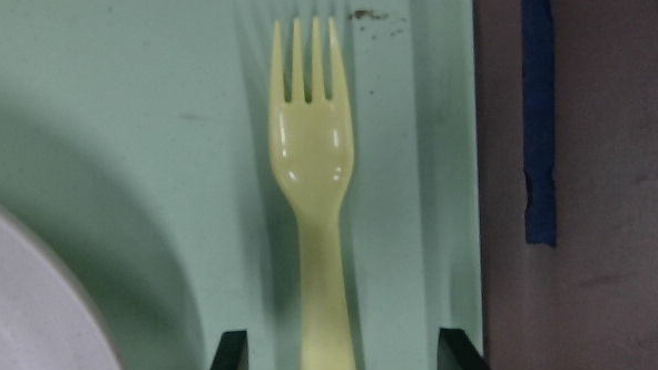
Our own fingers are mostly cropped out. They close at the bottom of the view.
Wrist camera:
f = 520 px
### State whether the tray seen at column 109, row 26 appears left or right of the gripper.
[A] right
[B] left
[B]

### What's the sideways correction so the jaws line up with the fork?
0.4 inches to the left

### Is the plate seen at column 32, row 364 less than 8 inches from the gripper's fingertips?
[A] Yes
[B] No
[A]

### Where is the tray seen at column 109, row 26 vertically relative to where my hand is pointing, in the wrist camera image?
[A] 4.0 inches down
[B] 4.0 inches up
[B]

